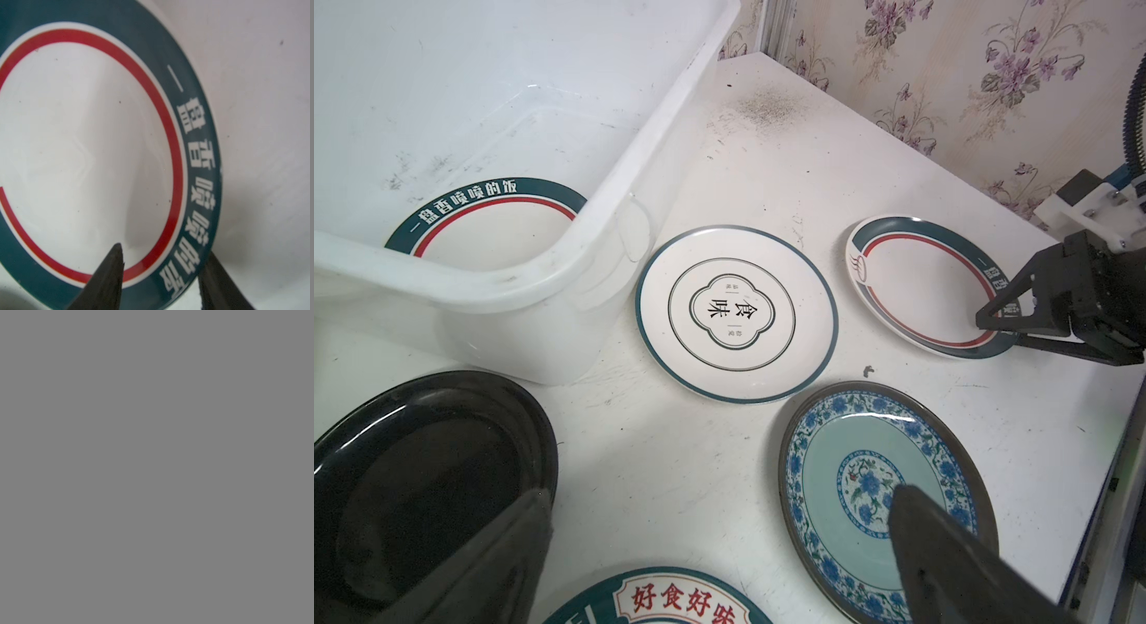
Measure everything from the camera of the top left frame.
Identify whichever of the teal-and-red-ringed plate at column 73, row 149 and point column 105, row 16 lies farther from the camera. teal-and-red-ringed plate at column 73, row 149
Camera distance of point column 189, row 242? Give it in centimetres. 7.6
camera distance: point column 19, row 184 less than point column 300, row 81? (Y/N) N
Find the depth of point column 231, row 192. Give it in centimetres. 8.5
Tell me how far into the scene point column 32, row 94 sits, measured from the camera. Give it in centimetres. 10.3
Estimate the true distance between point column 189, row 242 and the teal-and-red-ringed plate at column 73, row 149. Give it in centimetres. 7.7
